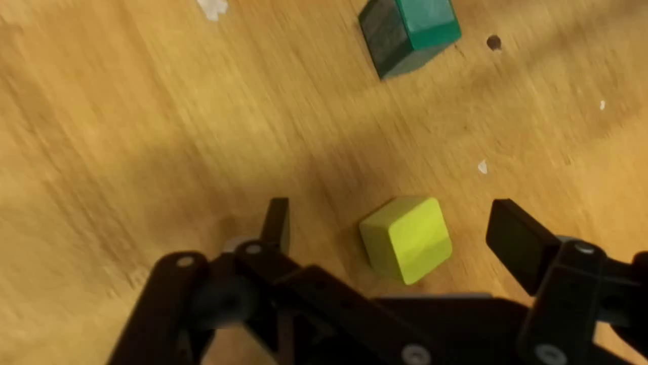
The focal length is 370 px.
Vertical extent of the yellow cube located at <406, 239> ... 3.7 centimetres
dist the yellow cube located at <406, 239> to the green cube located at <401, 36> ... 9.3 centimetres
